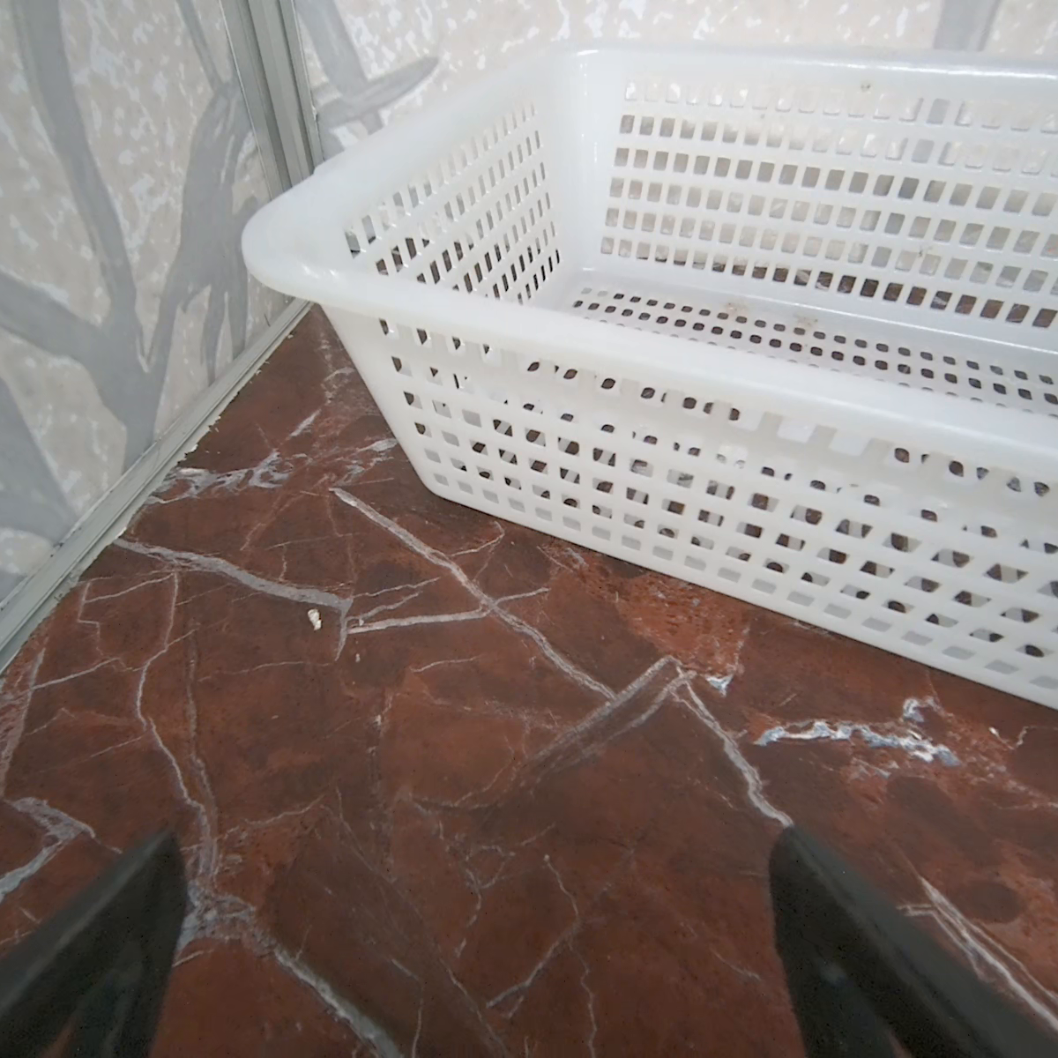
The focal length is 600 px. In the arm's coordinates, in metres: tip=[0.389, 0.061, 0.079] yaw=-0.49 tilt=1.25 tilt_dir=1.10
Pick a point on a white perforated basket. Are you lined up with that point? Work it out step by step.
White perforated basket: at (876, 339)
Where the gripper would land if lowered straight down: (485, 973)
Error right in the image ≈ 0.199 m
Error up in the image ≈ 0.239 m
Image right, in the arm's axes = (cos(yaw), sin(yaw)) = (cos(-0.49), sin(-0.49)) = (0.882, -0.471)
Image up, in the arm's axes = (-sin(yaw), cos(yaw)) = (0.471, 0.882)
Move = error right × image right + error up × image up = 0.199 × (0.882, -0.471) + 0.239 × (0.471, 0.882) = (0.288, 0.117) m
Target = tip + move = (0.389, 0.061) + (0.288, 0.117) = (0.677, 0.178) m
Length of the move = √(0.288² + 0.117²) = 0.311 m
Lined up (within 0.02 m)? 0.311 ≥ 0.02, so no
